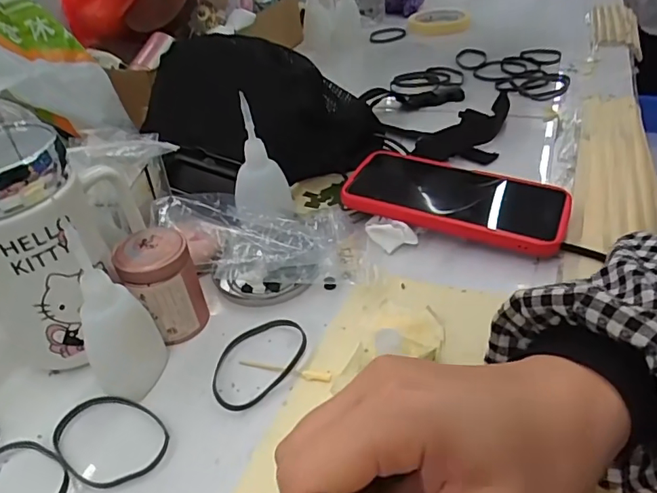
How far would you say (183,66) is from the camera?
0.480 metres

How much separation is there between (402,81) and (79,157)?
0.425 m

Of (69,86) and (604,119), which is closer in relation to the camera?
(69,86)

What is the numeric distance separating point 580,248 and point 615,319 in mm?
189

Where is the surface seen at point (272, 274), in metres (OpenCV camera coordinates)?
(-0.040, 0.021, 0.378)

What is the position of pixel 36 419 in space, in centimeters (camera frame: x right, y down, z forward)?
(-17.0, 10.1, 30.6)

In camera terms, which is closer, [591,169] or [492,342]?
[492,342]

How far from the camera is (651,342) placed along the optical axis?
186mm

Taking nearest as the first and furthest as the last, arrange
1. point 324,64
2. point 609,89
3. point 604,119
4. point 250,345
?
point 250,345 → point 604,119 → point 609,89 → point 324,64

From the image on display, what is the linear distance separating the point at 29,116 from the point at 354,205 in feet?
0.854

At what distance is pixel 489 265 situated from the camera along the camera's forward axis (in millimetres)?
381

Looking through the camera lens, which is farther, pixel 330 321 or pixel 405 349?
pixel 330 321

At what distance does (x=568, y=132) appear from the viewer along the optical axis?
523 mm

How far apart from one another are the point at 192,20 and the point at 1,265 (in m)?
0.462

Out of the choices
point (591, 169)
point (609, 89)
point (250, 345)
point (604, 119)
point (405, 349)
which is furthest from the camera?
point (609, 89)

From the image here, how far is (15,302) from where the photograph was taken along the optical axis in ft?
0.973

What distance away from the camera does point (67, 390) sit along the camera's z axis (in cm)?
31.7

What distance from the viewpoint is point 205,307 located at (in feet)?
1.181

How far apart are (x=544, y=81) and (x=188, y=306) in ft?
1.688

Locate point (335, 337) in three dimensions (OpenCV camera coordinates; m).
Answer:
(0.004, 0.059, 0.337)

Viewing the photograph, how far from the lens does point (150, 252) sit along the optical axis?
0.318 meters

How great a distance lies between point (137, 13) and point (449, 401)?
26.66 inches

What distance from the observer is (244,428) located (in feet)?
0.944
